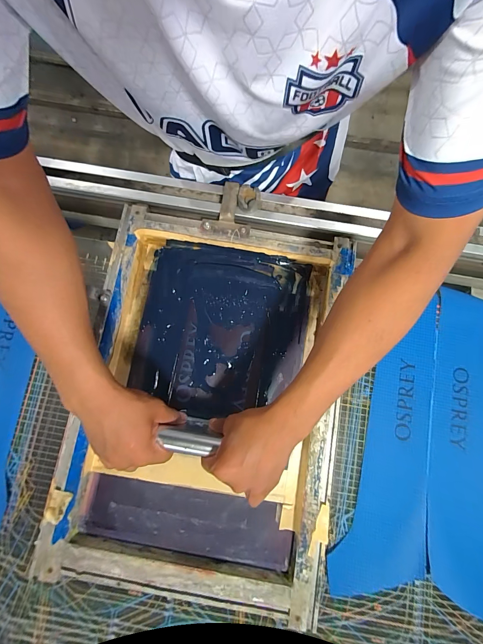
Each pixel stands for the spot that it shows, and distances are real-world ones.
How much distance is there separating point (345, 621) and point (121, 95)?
70.8 cm

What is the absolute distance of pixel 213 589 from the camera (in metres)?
0.374

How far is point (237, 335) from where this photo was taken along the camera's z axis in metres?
0.452

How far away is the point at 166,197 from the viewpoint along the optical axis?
0.474 m

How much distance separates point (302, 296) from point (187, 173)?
1.012ft

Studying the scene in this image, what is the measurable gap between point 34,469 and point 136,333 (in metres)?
0.250

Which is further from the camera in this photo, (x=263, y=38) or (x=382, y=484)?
(x=382, y=484)

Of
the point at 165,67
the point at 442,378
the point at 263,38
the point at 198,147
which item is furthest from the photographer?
the point at 442,378

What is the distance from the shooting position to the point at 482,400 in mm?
426

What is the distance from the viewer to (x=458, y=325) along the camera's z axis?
447 mm

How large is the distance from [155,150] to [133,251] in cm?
104.2

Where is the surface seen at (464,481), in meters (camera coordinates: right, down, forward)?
(0.325, 0.232, 0.407)

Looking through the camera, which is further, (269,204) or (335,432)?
(269,204)

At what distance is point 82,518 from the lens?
413 millimetres

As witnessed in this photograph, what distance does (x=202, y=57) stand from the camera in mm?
192

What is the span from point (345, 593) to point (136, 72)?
64.6 centimetres

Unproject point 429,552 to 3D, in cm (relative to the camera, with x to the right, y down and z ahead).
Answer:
(26.1, 31.9, 39.0)

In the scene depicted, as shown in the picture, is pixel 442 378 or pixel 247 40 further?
pixel 442 378

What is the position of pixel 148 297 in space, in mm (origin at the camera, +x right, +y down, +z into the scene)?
(-154, -42, 462)

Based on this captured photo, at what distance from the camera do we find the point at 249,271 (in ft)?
1.528

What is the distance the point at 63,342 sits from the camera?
0.262 meters

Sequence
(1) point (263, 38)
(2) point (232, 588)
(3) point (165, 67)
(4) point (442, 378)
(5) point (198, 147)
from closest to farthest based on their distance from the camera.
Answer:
1. (1) point (263, 38)
2. (3) point (165, 67)
3. (5) point (198, 147)
4. (2) point (232, 588)
5. (4) point (442, 378)

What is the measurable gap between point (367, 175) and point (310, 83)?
4.390 ft
